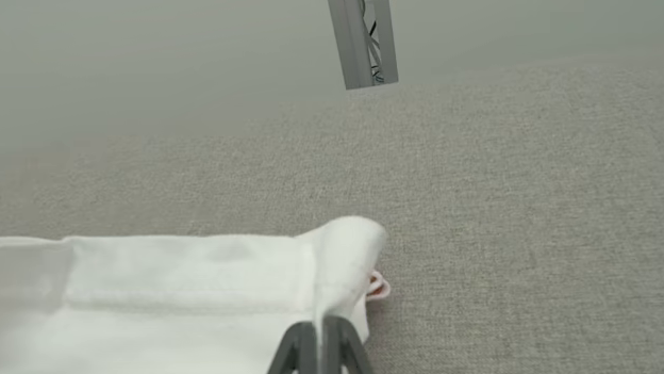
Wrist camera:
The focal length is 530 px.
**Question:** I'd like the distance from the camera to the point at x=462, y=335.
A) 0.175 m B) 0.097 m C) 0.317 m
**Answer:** A) 0.175 m

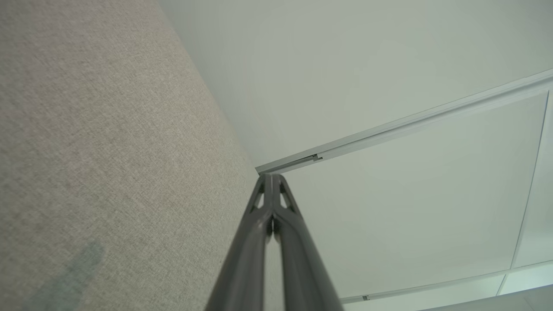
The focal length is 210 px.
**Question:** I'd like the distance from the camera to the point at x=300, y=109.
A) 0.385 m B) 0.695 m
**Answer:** B) 0.695 m

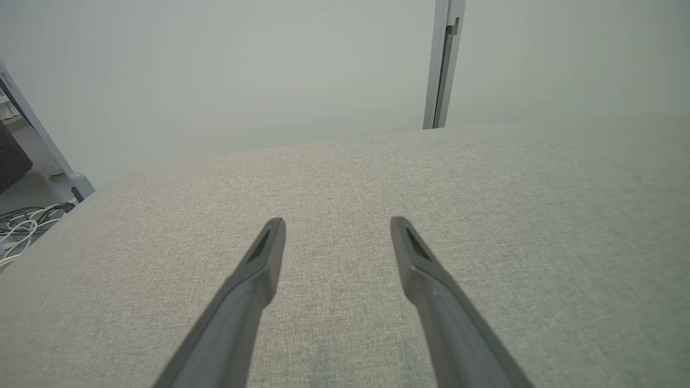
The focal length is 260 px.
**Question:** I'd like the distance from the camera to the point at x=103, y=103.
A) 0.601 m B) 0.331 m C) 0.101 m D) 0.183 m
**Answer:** A) 0.601 m

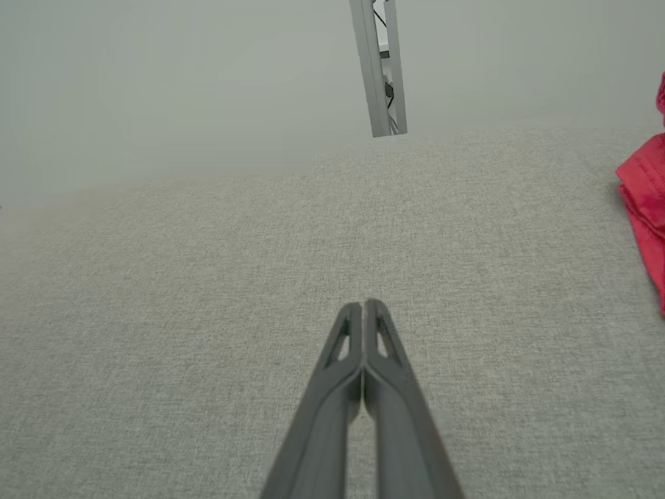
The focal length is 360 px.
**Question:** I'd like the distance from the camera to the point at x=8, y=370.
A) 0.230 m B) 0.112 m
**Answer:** A) 0.230 m

